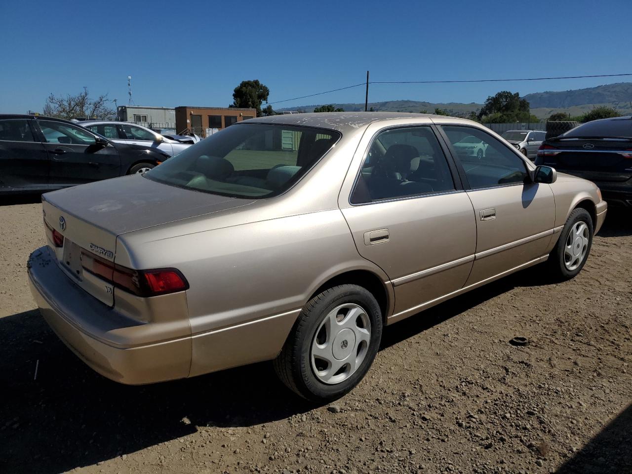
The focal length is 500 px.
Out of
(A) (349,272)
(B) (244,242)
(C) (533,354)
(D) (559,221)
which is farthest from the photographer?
(D) (559,221)

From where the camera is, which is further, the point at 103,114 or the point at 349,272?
the point at 103,114

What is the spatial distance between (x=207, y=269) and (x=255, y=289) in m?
0.25

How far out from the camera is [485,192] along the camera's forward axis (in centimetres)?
362

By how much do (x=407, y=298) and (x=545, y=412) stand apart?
3.21 ft

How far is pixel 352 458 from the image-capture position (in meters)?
2.39

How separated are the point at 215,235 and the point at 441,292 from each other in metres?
1.78

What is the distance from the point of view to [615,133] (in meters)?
6.88

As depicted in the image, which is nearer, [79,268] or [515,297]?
[79,268]

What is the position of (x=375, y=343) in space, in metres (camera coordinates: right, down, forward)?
(0.35, 0.63, 2.96)

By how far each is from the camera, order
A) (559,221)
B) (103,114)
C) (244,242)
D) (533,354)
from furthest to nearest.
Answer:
(103,114), (559,221), (533,354), (244,242)

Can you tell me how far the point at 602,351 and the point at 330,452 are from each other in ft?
7.16

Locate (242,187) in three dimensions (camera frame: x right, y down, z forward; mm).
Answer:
(-418, -283, 2838)

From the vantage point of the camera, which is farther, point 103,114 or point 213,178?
point 103,114

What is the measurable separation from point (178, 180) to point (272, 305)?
3.76 ft

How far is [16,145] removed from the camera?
805 centimetres

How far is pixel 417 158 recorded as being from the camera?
136 inches

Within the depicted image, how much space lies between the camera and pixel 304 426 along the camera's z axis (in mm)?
2656

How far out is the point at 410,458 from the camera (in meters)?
2.39

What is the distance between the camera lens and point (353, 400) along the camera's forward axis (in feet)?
9.47

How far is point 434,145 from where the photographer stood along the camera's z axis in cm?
351

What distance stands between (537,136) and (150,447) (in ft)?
72.0

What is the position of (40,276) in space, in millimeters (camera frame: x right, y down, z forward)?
(-1555, 222, 2811)
